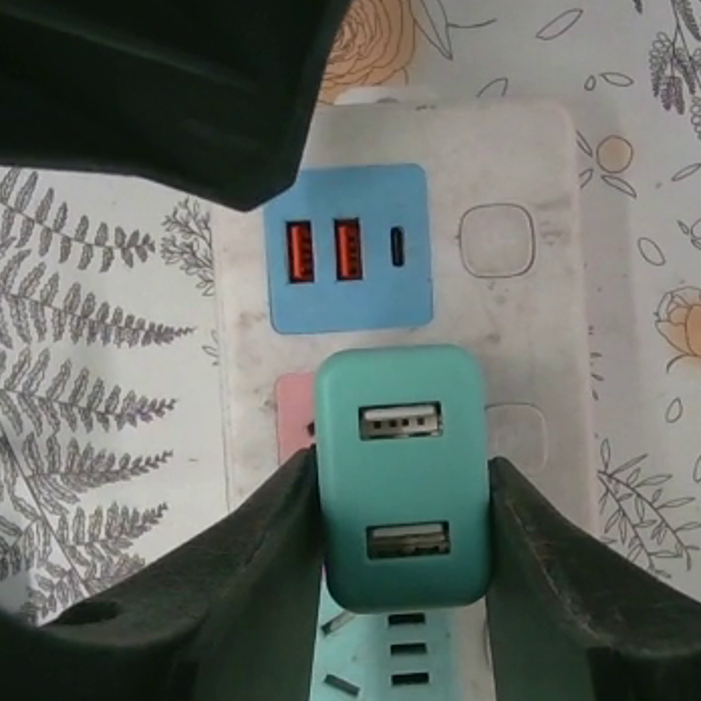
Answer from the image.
Teleop here, how wide is the teal plug at (399, 422) so I can set the jaws? A rough figure will do.
=> 3 centimetres
What would a ruler say the teal plug at (399, 422) is, lengthwise? A rough figure will do.
=> 4 centimetres
